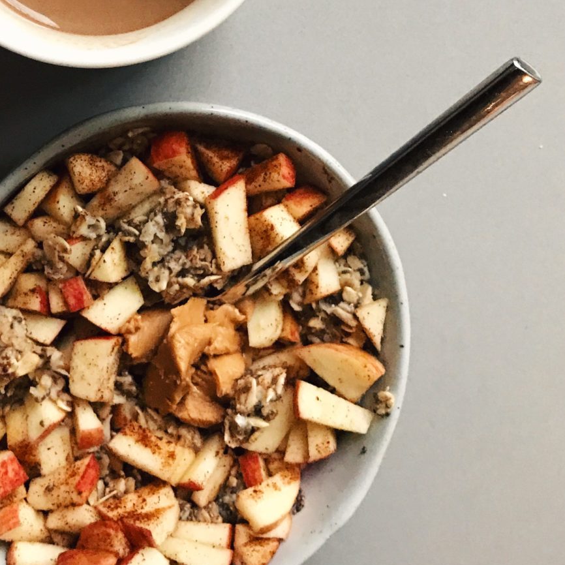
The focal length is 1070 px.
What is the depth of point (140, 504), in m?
0.302
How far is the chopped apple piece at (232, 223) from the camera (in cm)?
30.2
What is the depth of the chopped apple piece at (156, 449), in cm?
30.5
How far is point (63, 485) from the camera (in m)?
0.305
